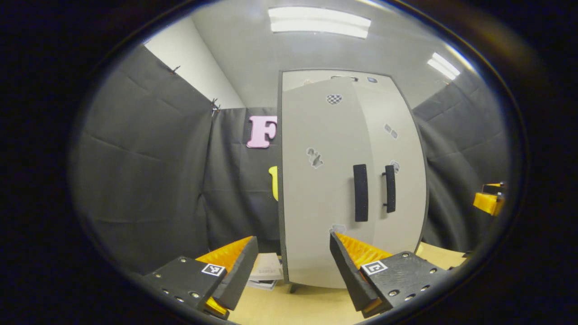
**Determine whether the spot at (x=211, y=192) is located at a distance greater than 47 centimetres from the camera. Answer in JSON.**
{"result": true}

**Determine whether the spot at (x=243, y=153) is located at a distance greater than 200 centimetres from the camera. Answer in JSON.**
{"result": false}

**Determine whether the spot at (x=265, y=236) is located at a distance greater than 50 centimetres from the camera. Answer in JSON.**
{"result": true}

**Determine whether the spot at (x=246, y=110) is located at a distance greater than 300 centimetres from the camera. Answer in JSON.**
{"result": false}

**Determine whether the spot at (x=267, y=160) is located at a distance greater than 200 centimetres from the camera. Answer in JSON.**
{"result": false}

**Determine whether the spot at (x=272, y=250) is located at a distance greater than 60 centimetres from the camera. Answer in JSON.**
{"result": true}

